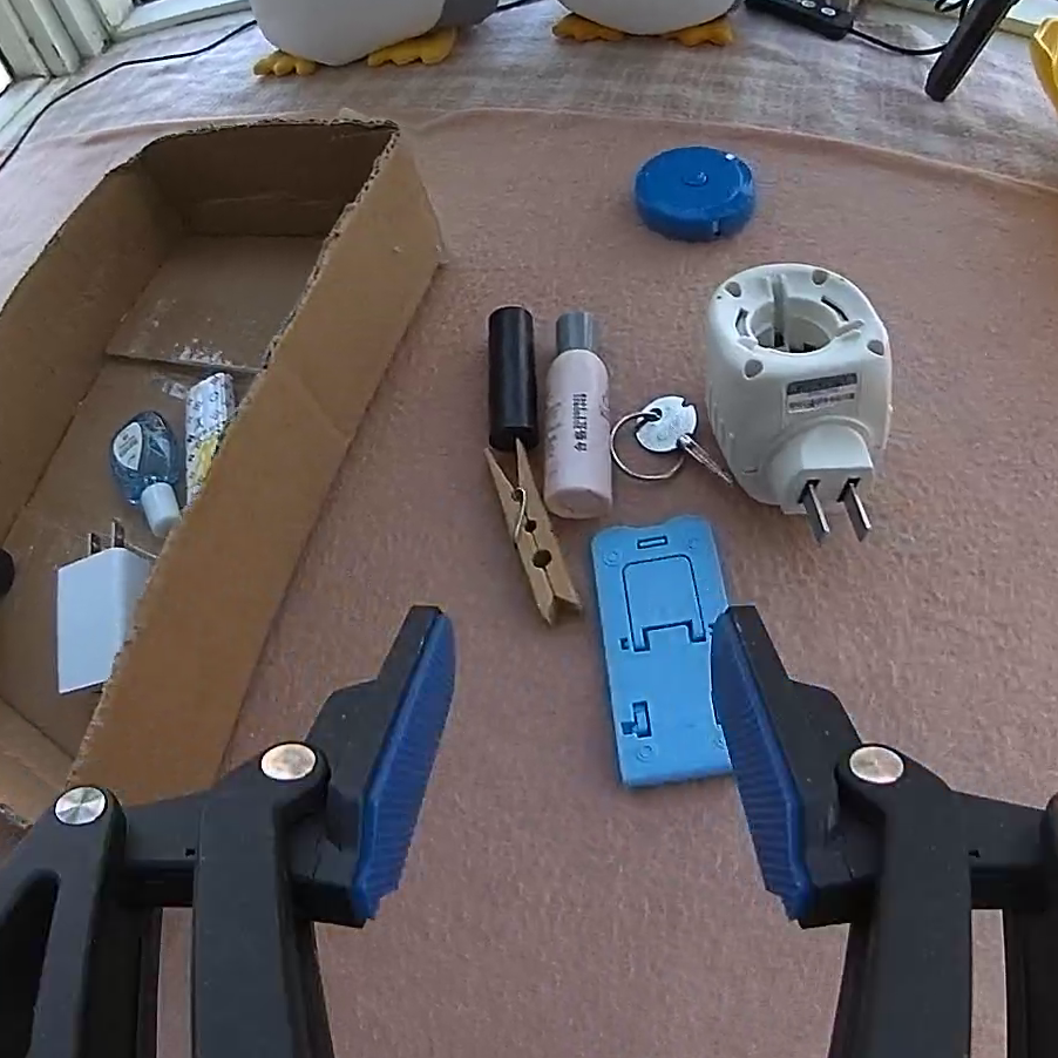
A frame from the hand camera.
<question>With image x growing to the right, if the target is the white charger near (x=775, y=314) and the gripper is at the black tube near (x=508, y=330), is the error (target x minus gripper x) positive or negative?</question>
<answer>positive</answer>
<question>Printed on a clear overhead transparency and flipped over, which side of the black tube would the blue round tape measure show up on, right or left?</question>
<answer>left</answer>
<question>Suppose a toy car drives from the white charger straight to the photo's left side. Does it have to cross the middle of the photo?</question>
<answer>yes</answer>
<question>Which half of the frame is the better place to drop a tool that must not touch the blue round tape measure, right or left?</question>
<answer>left</answer>
